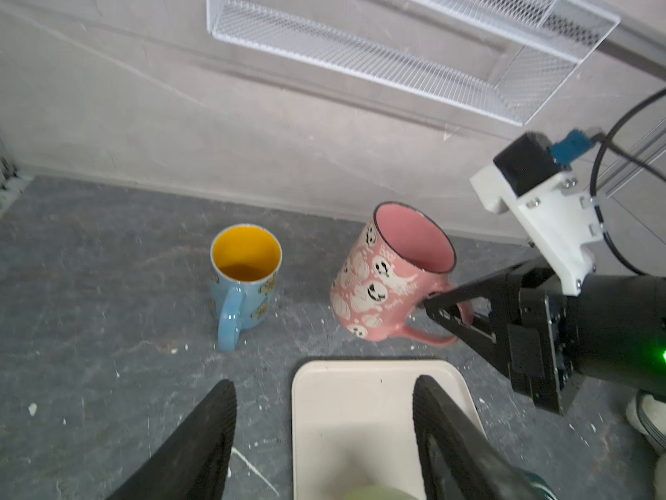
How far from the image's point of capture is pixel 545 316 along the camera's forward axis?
0.156 metres

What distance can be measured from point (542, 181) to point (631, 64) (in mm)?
556

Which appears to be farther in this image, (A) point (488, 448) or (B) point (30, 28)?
(B) point (30, 28)

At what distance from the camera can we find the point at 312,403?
36.4cm

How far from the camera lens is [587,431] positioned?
472mm

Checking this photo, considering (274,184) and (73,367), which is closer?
(73,367)

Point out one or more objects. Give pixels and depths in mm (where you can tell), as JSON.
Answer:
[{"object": "pink mug", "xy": [389, 277], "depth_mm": 245}, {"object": "blue mug", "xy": [244, 277]}]

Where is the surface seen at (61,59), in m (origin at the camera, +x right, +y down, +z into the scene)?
(-0.378, -0.248, 0.367)

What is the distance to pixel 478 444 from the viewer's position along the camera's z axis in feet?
0.210

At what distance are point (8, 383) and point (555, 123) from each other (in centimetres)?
88.8

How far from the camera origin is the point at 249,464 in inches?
12.22

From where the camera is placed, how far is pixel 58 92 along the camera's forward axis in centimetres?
39.6

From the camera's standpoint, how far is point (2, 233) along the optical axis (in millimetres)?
374

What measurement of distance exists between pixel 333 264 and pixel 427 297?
0.919ft

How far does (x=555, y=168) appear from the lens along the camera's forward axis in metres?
0.167

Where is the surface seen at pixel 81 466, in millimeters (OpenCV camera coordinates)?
(-241, 194, 269)

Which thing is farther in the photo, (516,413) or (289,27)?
(516,413)

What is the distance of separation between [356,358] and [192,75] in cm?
46.4
